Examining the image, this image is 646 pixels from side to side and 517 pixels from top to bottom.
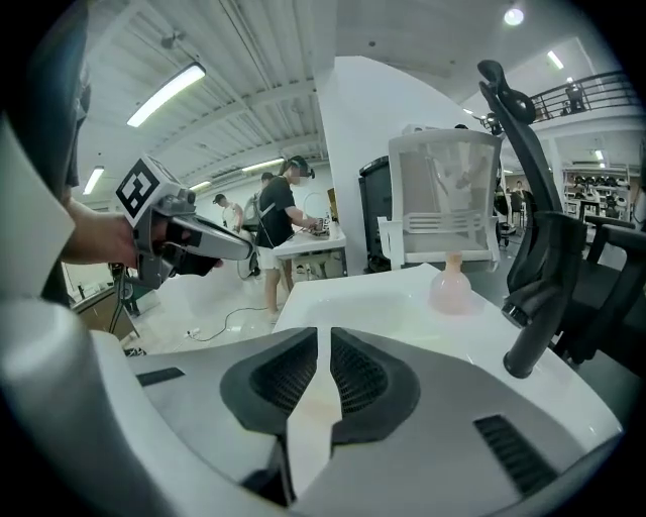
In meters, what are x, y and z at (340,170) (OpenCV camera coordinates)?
(0.181, -0.888, 1.482)

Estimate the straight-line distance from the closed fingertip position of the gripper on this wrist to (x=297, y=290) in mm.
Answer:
318

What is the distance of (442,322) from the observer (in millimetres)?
213

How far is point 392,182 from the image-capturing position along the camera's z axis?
0.53m

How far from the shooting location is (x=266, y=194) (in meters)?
1.16

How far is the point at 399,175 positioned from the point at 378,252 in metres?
0.98

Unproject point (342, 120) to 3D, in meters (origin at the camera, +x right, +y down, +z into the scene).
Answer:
(0.208, -1.440, 1.328)

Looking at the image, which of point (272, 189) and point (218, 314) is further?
point (218, 314)

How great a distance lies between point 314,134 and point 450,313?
13.700 ft

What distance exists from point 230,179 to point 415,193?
5.05 meters

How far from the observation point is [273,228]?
47.66 inches

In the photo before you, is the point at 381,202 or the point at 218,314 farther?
the point at 218,314

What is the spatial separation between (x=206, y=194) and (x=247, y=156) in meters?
2.06

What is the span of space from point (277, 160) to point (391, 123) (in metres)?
2.90

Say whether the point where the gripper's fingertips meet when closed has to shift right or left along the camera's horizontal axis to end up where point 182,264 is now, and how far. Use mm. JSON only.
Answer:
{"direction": "left", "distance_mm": 206}

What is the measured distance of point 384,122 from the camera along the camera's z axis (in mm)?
1890

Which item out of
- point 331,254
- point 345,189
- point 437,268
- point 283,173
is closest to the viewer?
point 437,268

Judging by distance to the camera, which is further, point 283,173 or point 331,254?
point 283,173

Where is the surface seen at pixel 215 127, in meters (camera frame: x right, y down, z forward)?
(-1.980, -2.338, 1.973)

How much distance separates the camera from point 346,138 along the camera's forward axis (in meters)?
1.38

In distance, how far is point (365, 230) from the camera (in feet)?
5.10

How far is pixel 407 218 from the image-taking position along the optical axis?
575 millimetres

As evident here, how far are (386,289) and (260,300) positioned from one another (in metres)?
1.96

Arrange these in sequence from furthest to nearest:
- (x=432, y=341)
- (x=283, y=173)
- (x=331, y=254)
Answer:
(x=283, y=173) → (x=331, y=254) → (x=432, y=341)

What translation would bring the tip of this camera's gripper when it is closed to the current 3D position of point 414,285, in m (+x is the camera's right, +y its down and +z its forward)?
(0.230, 0.021, 0.233)

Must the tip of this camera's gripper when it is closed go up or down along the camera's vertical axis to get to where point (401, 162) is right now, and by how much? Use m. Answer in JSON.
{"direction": "up", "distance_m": 0.386}

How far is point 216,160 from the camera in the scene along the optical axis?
125.66 inches
